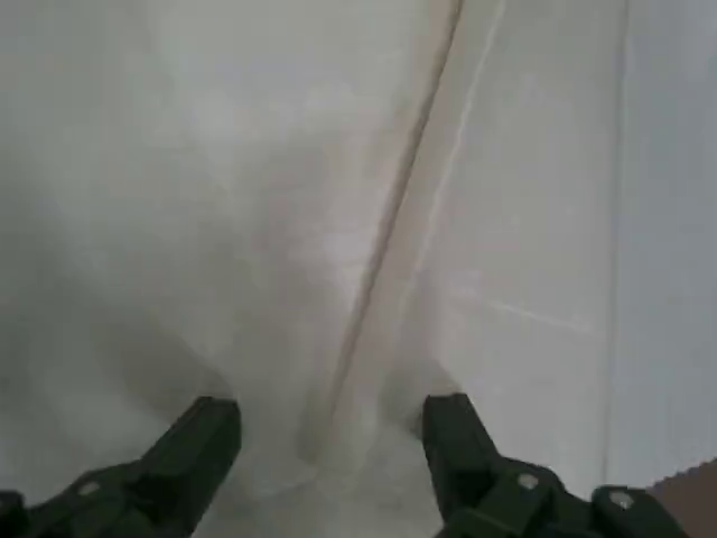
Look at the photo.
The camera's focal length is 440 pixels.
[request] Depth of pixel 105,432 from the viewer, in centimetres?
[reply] Looks like 14.5 centimetres.
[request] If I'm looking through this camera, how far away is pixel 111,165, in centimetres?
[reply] Its depth is about 14.1 centimetres.
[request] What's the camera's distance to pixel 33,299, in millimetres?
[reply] It's about 138 millimetres away.
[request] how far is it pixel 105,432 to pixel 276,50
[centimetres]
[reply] Roughly 14.2 centimetres in a straight line.
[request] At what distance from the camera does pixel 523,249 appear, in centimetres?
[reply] Roughly 16.9 centimetres from the viewpoint.
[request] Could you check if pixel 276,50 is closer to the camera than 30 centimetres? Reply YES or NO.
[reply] YES
